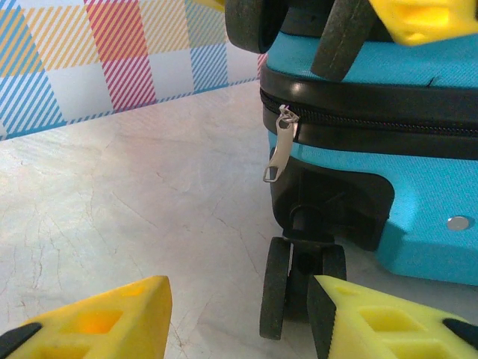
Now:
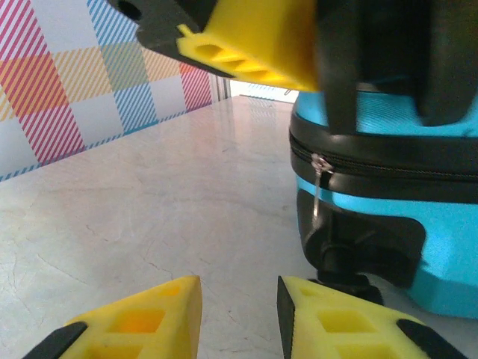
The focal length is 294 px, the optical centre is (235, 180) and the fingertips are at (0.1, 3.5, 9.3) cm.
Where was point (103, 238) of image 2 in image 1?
[173, 187]
